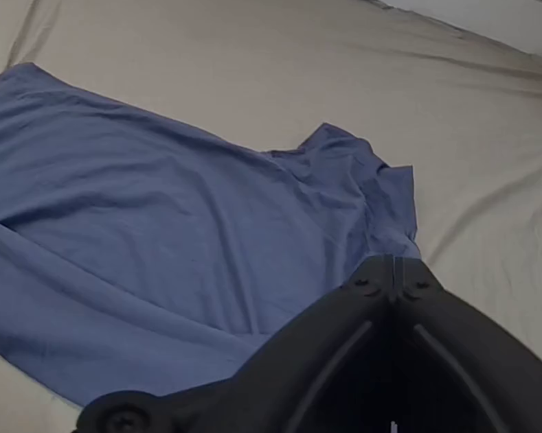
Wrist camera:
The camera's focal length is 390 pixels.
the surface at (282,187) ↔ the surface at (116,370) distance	28.7 centimeters
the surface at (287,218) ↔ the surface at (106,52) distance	47.9 centimeters
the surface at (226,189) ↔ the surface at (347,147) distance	17.0 centimeters
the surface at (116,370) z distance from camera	33.0 centimeters
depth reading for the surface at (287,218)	46.6 centimeters
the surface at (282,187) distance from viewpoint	49.4 centimeters
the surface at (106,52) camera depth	65.9 centimeters
